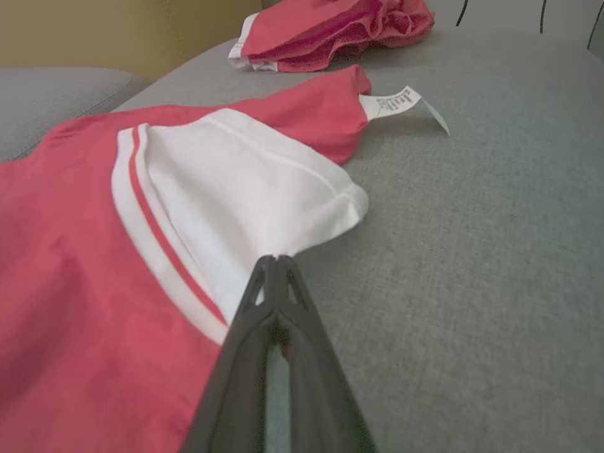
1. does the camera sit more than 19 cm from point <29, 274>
No
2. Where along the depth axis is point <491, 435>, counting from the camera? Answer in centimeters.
The distance from the camera to point <491, 435> is 9.2 cm.
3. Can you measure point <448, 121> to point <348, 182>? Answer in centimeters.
In the real scene, point <448, 121> and point <348, 182> are separated by 11.2 cm, point to point.
